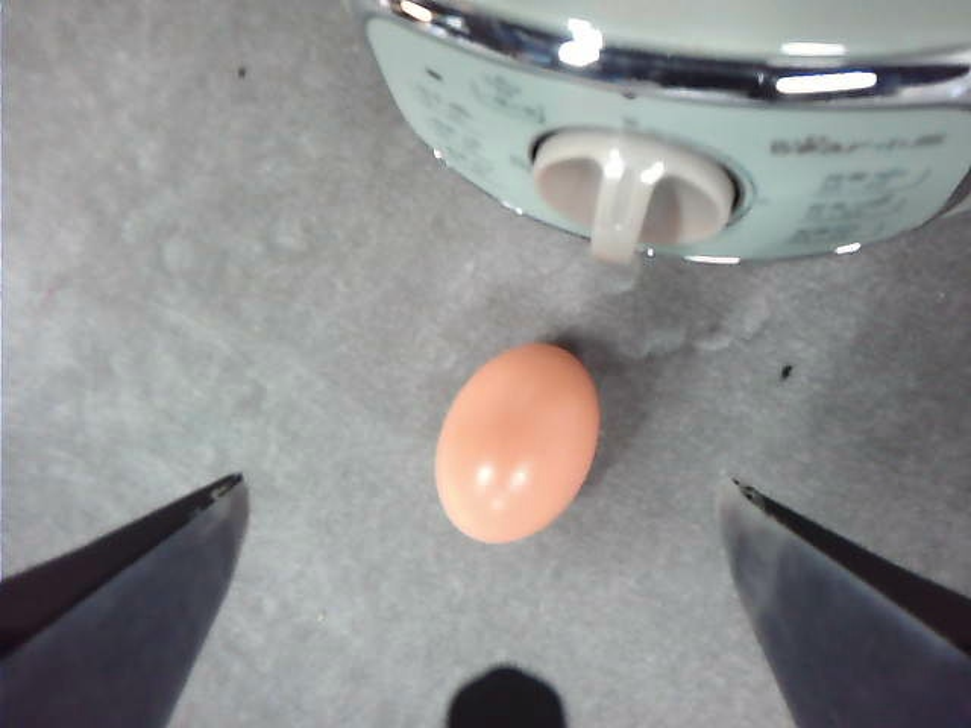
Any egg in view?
Yes
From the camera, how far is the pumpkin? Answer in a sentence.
I don't see any pumpkin in this image.
